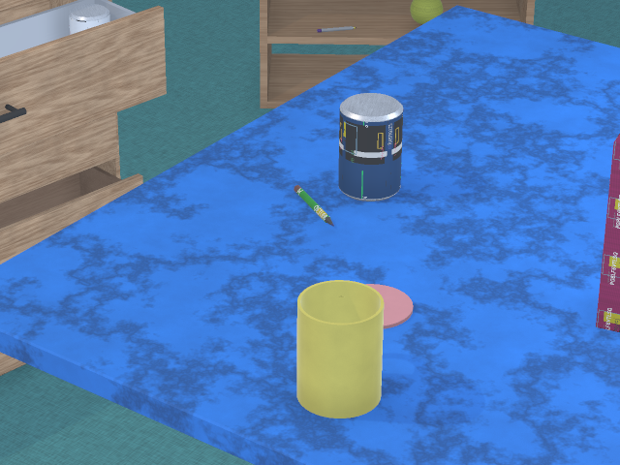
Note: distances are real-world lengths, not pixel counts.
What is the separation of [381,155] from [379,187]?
0.042 meters

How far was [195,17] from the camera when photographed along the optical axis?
14.971 ft

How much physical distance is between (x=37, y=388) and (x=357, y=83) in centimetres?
96.7

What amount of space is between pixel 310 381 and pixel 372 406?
0.068 m

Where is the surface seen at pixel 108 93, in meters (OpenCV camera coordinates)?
(-0.317, -0.219, 2.877)

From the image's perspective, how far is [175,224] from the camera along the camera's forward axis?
6.871 feet

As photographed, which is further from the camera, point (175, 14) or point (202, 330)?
point (175, 14)

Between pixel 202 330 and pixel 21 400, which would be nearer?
pixel 202 330

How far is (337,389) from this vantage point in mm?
1739

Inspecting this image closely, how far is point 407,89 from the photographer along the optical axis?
2426 millimetres

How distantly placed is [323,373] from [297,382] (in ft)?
0.158

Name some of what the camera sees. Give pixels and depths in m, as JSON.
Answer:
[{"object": "mug", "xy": [339, 350], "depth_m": 1.718}, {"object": "can", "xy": [370, 146], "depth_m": 2.108}]

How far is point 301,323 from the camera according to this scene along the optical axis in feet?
5.675

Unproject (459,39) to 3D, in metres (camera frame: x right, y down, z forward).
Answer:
(0.212, -0.273, 2.578)

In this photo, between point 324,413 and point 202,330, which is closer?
point 324,413

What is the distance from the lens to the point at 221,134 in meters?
3.980

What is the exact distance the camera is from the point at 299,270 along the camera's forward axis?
2.003 m

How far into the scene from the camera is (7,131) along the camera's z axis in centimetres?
275.9
